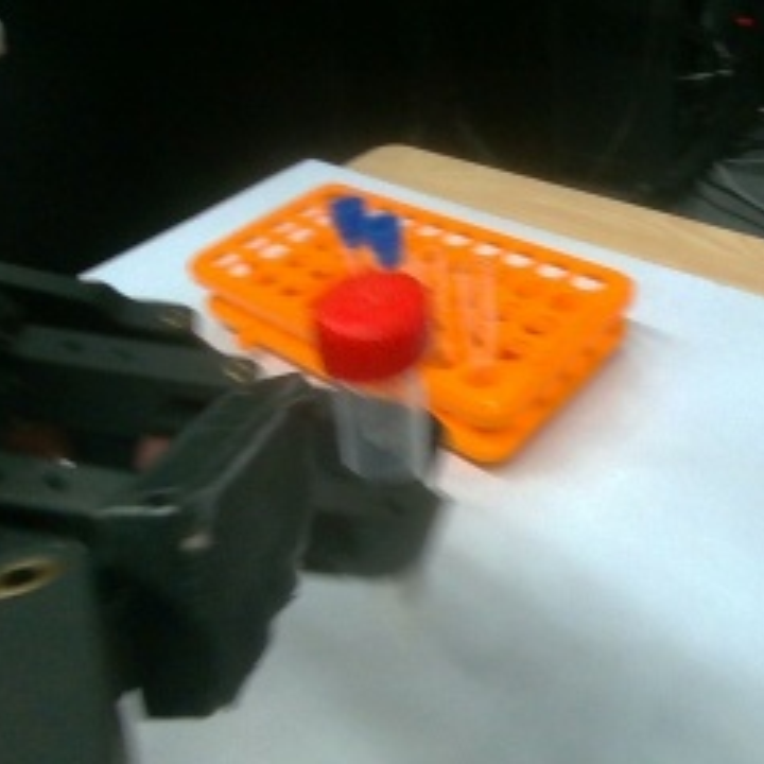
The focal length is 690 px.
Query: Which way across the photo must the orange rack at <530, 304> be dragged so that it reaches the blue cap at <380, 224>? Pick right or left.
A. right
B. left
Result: B.
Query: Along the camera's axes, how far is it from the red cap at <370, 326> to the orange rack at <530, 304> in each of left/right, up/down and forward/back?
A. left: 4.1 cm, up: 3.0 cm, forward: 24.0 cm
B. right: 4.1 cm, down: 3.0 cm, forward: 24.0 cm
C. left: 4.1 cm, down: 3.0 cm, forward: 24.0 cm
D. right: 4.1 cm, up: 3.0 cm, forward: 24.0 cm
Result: D.
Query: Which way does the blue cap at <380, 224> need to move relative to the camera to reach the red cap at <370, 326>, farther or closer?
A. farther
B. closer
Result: B.
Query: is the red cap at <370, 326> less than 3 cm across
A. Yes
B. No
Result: A.
